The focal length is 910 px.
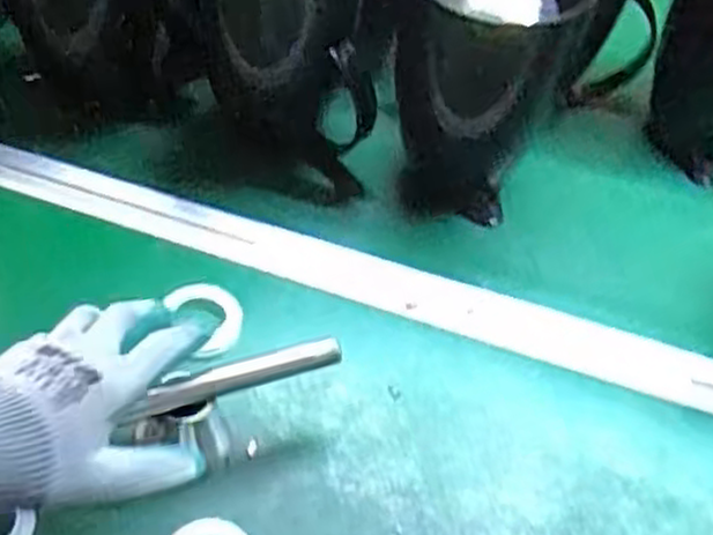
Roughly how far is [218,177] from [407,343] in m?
0.27

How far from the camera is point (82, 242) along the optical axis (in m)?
0.71

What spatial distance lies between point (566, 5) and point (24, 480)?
1.586 feet

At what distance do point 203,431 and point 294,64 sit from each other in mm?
326

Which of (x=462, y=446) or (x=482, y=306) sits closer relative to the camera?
(x=462, y=446)

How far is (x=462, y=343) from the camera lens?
0.68m

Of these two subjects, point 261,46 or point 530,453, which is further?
point 261,46

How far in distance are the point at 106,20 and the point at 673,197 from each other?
0.49 m

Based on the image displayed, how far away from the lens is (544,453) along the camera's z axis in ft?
2.00

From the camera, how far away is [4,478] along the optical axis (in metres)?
0.41

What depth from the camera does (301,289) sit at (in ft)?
2.25

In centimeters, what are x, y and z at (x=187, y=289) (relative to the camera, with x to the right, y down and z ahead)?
(-12.3, 1.6, 65.3)

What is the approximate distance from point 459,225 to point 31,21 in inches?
15.73

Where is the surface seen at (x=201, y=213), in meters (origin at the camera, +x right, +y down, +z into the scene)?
(-0.124, -0.043, 0.719)

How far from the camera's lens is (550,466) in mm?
604

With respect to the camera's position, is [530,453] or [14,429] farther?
[530,453]

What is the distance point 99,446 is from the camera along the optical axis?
442 mm

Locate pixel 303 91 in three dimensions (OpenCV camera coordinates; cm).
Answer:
(-4.6, -14.7, 77.0)

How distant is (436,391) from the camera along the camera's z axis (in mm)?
638

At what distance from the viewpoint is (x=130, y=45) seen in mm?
770

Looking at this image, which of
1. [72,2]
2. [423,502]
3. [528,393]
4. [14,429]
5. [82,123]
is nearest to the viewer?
[14,429]

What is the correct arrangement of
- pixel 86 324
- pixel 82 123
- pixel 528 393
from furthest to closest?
pixel 82 123, pixel 528 393, pixel 86 324

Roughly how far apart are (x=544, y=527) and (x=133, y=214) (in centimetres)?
38.3
